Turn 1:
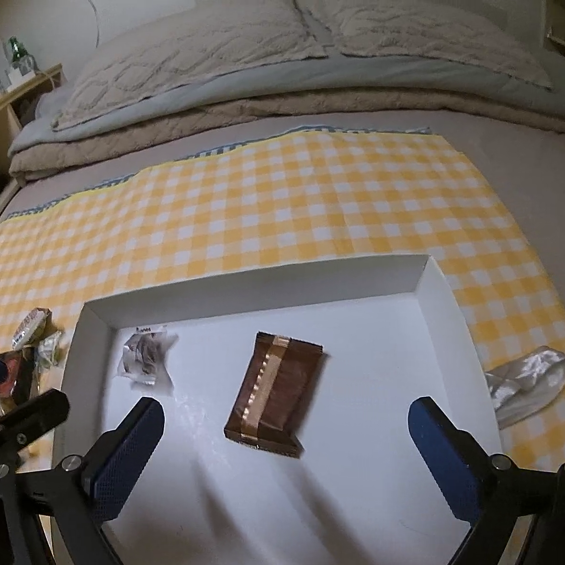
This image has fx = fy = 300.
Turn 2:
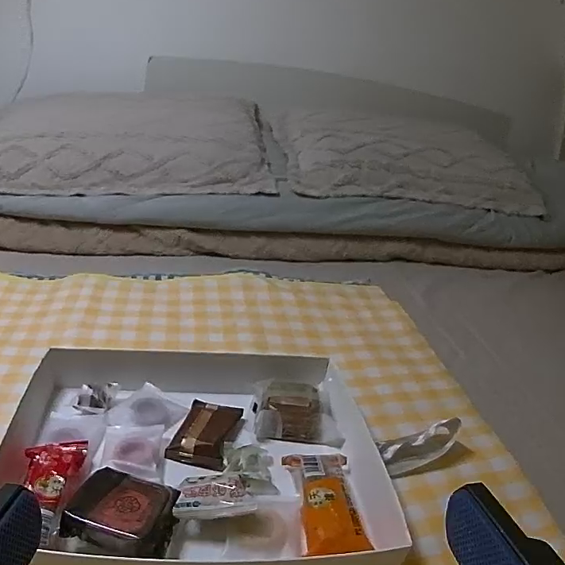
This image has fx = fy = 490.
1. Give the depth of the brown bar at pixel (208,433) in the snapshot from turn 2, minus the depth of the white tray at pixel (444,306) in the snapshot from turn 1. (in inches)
10 inches
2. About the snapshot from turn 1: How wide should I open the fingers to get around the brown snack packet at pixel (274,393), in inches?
2 inches
